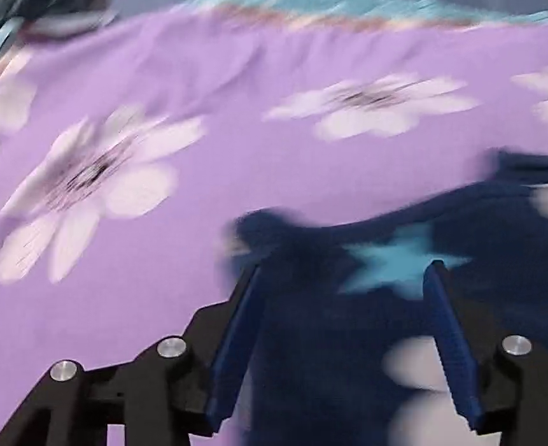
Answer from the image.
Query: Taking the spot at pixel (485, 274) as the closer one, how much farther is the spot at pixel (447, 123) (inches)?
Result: 5.7
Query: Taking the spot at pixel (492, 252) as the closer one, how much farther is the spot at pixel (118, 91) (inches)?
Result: 10.7
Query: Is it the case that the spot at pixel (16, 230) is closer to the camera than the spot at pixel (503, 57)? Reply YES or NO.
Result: YES
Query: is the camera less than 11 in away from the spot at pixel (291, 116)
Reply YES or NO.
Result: NO
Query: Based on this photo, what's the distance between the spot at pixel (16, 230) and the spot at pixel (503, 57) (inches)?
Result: 25.8
